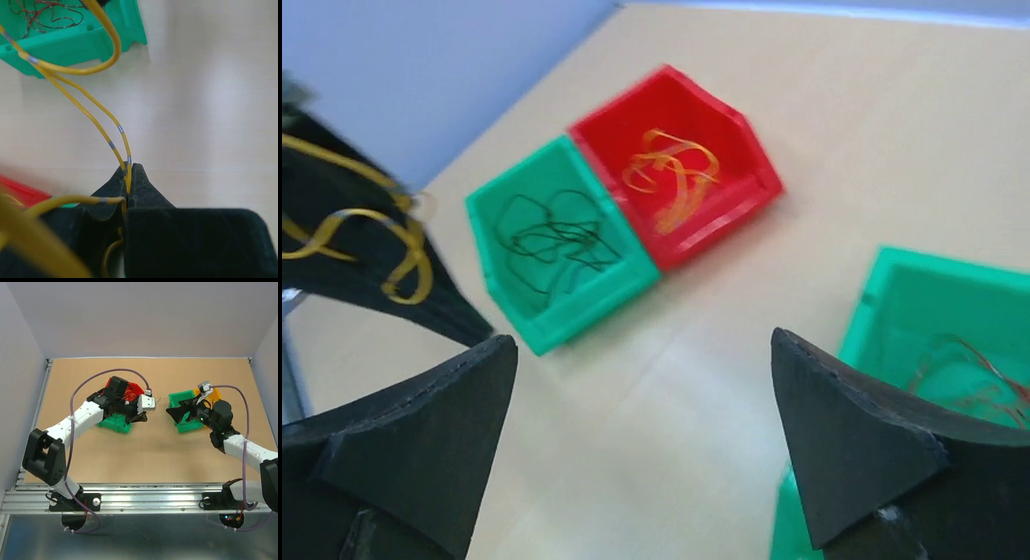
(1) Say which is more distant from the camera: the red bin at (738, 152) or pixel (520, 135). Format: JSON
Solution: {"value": "pixel (520, 135)"}
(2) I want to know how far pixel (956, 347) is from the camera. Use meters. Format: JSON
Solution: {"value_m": 0.271}
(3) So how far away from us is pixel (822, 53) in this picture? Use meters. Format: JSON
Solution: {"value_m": 0.483}
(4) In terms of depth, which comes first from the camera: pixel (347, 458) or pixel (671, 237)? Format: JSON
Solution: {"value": "pixel (347, 458)"}
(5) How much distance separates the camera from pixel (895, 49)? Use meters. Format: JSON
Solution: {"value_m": 0.442}
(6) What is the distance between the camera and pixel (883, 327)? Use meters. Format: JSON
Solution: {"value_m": 0.254}
